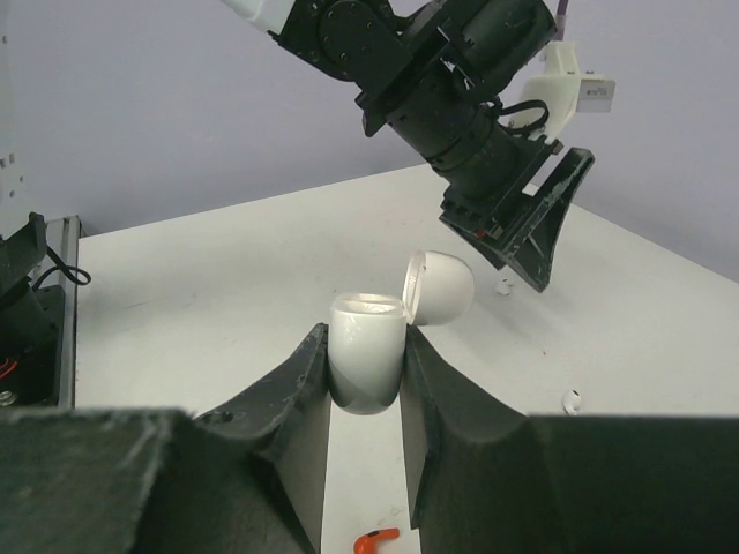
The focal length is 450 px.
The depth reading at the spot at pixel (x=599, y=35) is 618mm.
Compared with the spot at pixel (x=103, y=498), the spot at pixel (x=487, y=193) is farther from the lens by 320mm.
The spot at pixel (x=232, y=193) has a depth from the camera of 793mm.
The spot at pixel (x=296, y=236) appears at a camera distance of 634mm.
